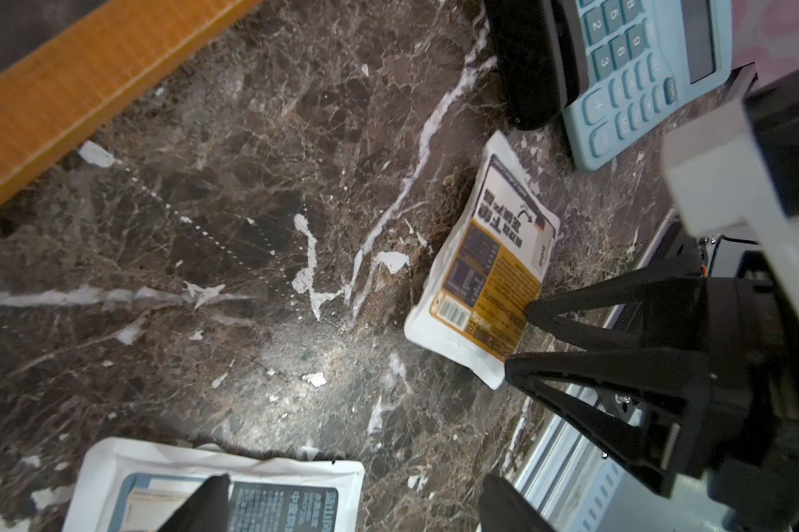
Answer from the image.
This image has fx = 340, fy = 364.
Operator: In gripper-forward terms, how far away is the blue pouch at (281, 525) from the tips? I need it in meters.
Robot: About 0.040 m along the axis.
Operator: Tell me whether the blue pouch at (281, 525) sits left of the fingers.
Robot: yes
